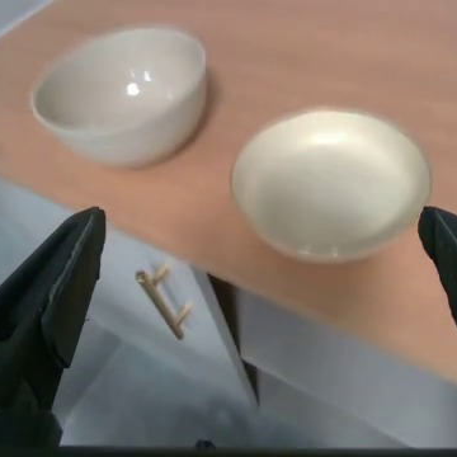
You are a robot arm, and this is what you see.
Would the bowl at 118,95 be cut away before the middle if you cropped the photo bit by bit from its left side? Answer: yes
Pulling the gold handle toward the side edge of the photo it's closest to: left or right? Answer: left
